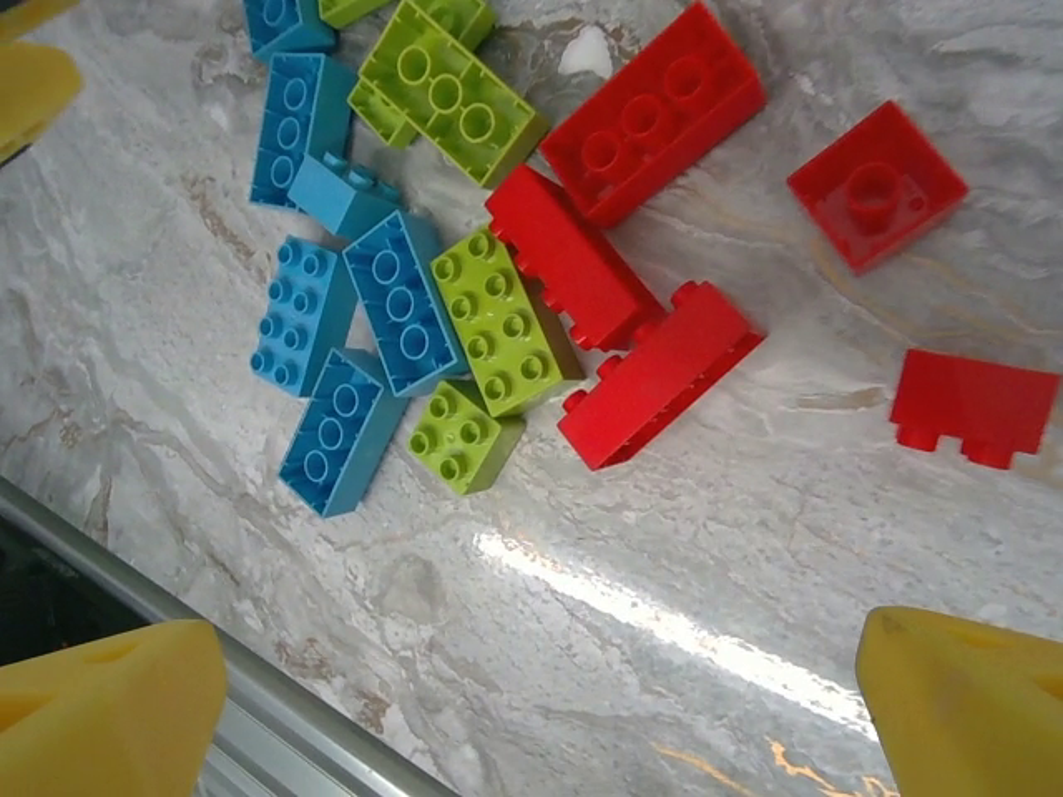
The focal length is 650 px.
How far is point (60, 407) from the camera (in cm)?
39.8
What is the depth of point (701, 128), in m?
0.193
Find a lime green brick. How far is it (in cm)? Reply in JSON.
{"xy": [449, 95], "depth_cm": 23.3}
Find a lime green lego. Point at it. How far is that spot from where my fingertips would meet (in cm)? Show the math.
Where the fingertips would meet: pixel (541, 644), depth: about 9.3 cm
Lime green lego: pixel (467, 447), depth: about 23.6 cm
Ahead = object depth - fingertip depth = 23.6 - 9.3 = 14.3 cm
Right of the fingertips: about -2.5 cm
Down from the fingertips: about -1.8 cm
Straight-line distance = sqrt(ahead^2 + right^2 + down^2) = sqrt(14.3^2 + (-2.5)^2 + (-1.8)^2) = 14.6 cm
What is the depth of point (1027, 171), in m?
0.173
